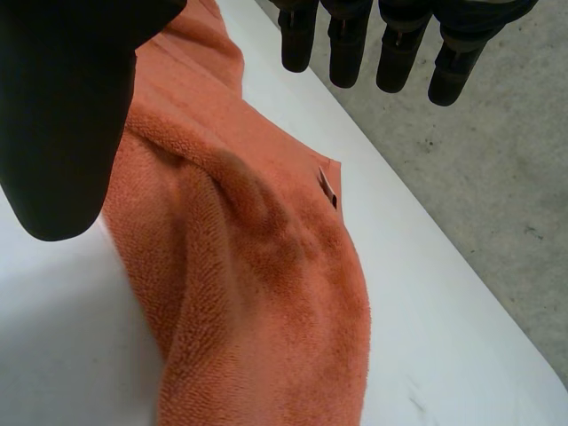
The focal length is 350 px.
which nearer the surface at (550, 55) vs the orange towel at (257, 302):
the orange towel at (257, 302)
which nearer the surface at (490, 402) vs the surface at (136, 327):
the surface at (136, 327)
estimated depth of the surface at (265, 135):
343 mm
